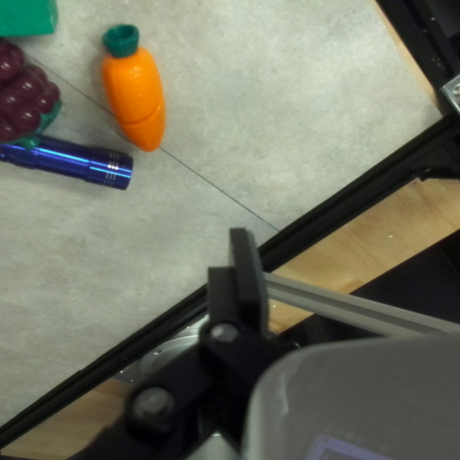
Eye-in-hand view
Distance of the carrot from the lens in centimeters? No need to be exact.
Maybe 27 cm.
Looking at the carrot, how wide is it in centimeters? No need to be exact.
I'd estimate 3 cm.
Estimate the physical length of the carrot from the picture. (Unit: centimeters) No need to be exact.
close to 8 cm
